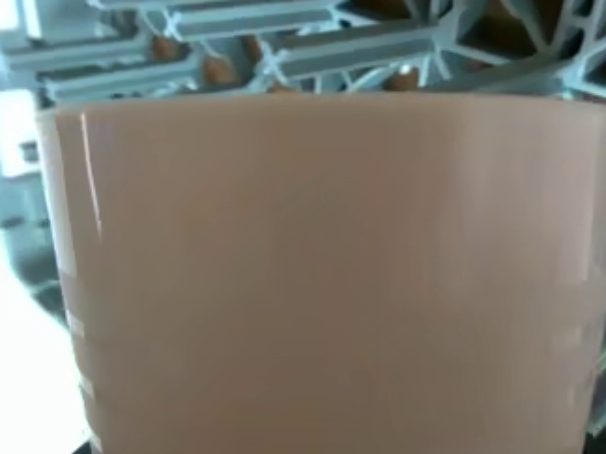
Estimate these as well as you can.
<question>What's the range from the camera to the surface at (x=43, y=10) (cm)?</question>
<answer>36 cm</answer>
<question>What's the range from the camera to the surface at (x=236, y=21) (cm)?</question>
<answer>23 cm</answer>
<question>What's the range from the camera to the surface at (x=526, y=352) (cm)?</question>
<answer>6 cm</answer>
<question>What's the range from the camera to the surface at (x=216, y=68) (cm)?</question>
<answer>33 cm</answer>
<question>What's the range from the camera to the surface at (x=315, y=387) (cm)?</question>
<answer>6 cm</answer>
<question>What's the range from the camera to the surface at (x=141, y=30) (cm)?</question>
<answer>37 cm</answer>
